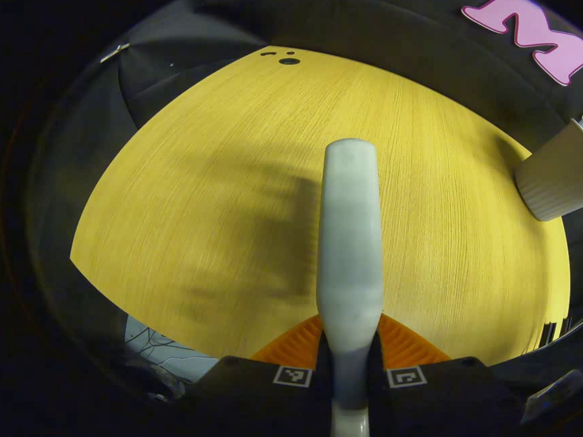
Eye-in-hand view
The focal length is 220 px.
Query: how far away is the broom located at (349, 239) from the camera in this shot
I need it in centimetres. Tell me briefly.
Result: About 11.4 centimeters from the camera.
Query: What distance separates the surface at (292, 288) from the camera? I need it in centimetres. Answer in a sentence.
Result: The depth is 20.9 centimeters.
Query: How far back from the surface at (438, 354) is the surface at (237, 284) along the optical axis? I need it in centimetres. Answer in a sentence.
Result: The surface at (237, 284) is 14.1 centimeters farther back.
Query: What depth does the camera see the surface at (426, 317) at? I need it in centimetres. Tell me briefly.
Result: 19.1 centimeters from the camera.
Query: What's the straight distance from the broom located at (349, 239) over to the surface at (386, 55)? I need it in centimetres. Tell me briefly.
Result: Around 57.9 centimeters, point to point.
